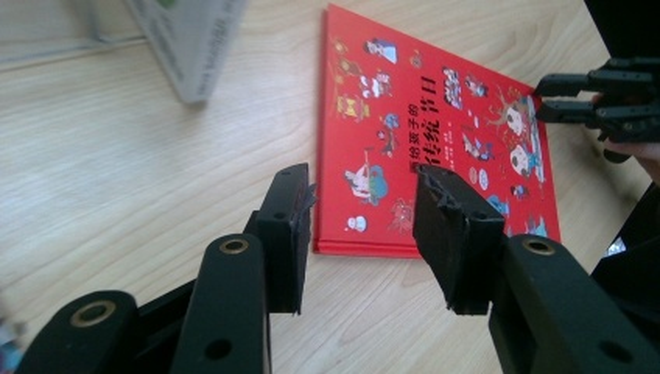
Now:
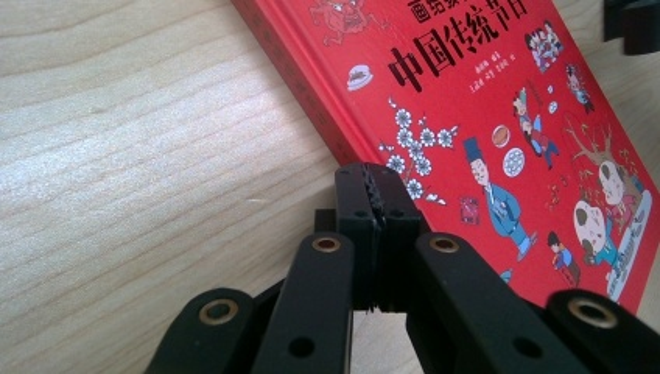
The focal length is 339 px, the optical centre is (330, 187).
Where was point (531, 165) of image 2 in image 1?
[491, 186]
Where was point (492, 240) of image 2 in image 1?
hidden
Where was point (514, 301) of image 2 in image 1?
on the gripper
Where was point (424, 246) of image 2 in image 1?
on the gripper
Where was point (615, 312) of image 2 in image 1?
on the gripper
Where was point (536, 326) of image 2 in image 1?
on the gripper
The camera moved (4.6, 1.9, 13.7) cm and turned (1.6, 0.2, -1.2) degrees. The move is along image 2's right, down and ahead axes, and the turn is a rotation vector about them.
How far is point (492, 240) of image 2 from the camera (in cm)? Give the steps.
Match in image 1: hidden, so can't triangulate
Estimated depth ≈ 11.2 cm
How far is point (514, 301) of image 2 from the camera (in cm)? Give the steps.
Match in image 1: it moves with the camera, so can't triangulate
Estimated depth ≈ 5.4 cm
